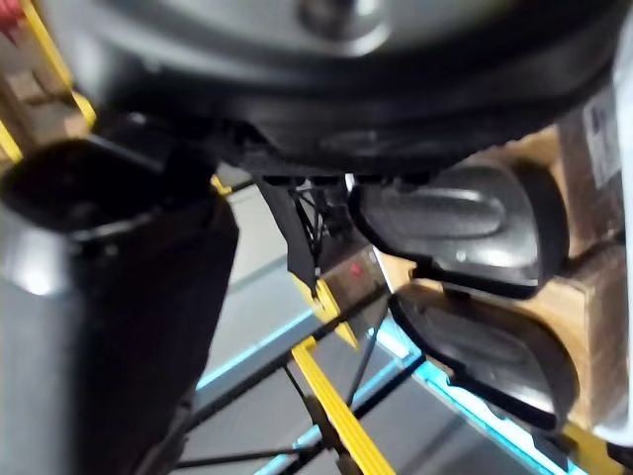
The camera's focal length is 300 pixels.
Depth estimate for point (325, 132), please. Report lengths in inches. In camera coordinates, point (325, 132) has a depth of 2 inches.
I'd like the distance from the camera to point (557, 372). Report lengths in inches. By my estimate, point (557, 372) is 13 inches from the camera.
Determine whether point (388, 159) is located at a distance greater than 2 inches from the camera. Yes
